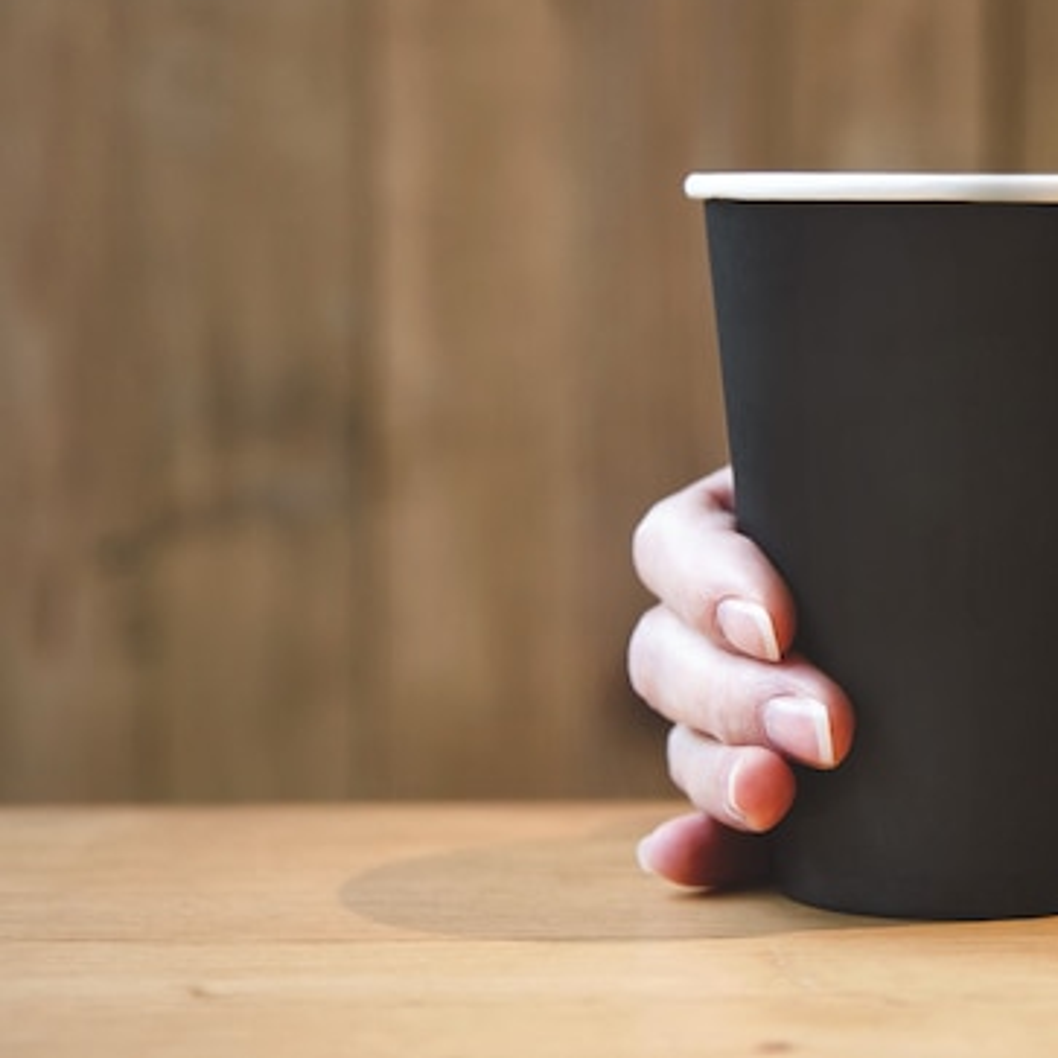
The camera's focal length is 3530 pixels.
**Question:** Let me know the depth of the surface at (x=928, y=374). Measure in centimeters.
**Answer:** Depth: 56cm.

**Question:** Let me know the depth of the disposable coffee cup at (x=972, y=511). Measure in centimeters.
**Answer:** Depth: 56cm.

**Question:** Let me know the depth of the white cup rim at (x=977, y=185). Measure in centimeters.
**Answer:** Depth: 55cm.

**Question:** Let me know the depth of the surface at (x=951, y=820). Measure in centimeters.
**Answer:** Depth: 58cm.

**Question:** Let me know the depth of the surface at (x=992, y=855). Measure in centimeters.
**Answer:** Depth: 58cm.

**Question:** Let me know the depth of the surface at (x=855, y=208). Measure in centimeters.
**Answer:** Depth: 55cm.

